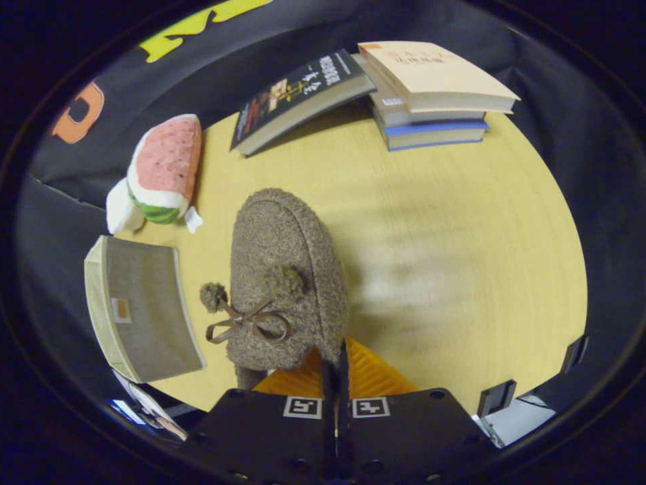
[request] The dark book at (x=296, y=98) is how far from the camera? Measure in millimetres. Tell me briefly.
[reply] The depth of the dark book at (x=296, y=98) is 251 mm.
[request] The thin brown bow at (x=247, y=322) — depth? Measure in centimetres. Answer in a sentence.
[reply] Along the camera's viewing axis, the thin brown bow at (x=247, y=322) is 10.9 cm out.
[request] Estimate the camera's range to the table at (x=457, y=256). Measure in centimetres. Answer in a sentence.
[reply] Looking through the camera, the table at (x=457, y=256) is about 22.4 cm away.
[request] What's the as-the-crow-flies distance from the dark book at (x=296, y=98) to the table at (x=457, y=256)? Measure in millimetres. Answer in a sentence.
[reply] In the real scene, the dark book at (x=296, y=98) and the table at (x=457, y=256) are separated by 337 mm, point to point.
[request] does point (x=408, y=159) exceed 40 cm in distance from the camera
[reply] No
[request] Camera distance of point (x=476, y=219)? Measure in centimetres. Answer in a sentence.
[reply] From the viewpoint of this photo, point (x=476, y=219) is 22.8 cm away.
